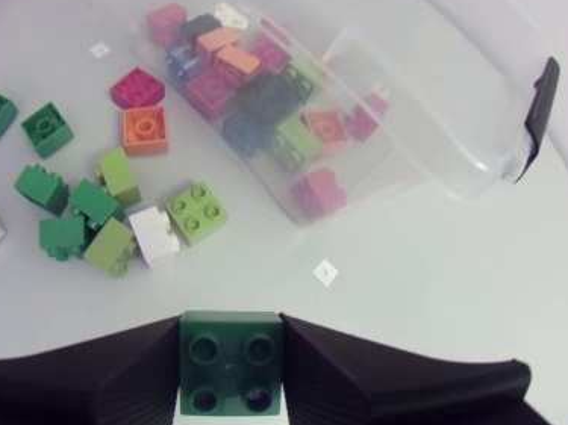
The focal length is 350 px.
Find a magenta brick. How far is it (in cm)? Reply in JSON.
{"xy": [137, 91], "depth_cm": 24.2}
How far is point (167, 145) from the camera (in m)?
0.241
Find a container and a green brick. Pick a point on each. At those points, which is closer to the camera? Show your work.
Container: at (349, 91), depth ≈ 9.6 cm
Green brick: at (197, 214), depth ≈ 22.8 cm
Depths: 9.6 < 22.8
Answer: container
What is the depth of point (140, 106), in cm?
24.6
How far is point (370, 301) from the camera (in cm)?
25.1
